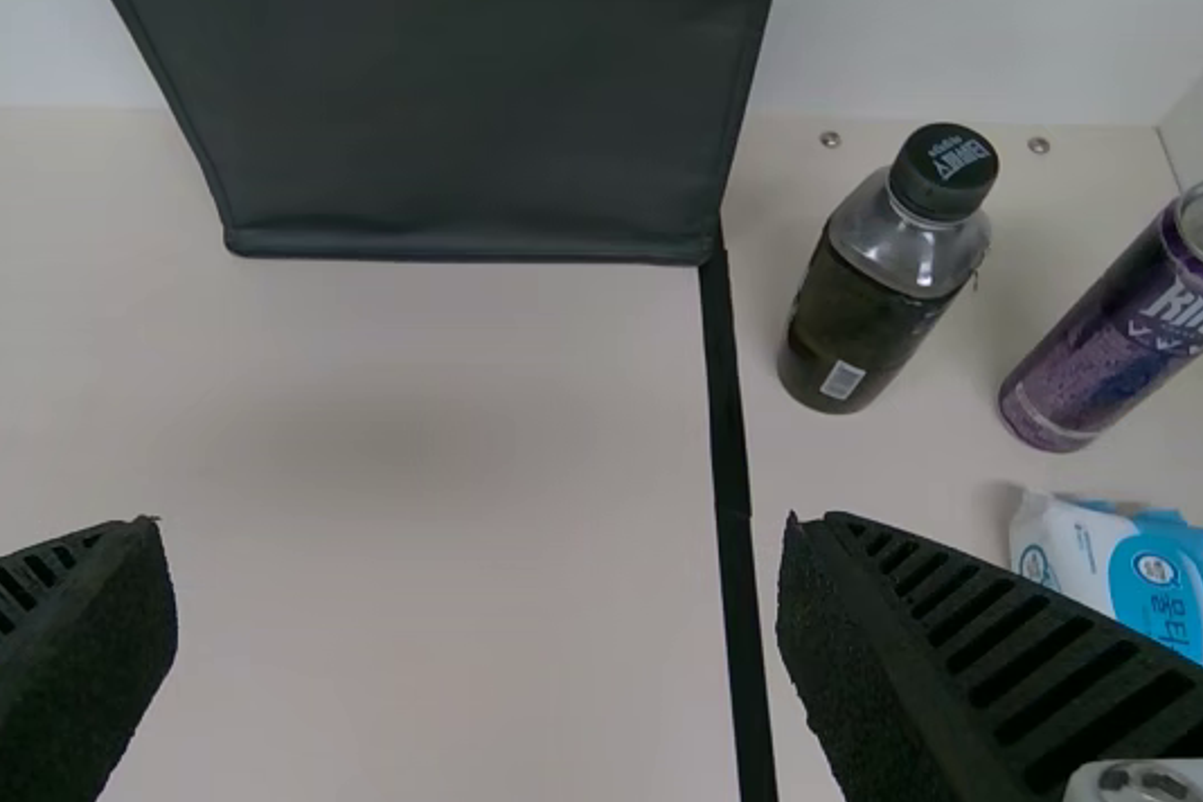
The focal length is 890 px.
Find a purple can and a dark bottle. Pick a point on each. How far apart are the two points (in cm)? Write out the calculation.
Purple can: pixel (1181, 287), depth ≈ 37.1 cm
Dark bottle: pixel (906, 242), depth ≈ 38.8 cm
Difference across the image ≈ 11.3 cm
Depth difference = 38.8 − 37.1 = 1.7 cm
Distance = √(difference across the image² + depth difference²) = √(11.3² + 1.7²) = 11.4 cm
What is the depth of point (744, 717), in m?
0.430
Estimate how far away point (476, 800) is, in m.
0.413
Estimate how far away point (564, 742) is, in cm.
42.5
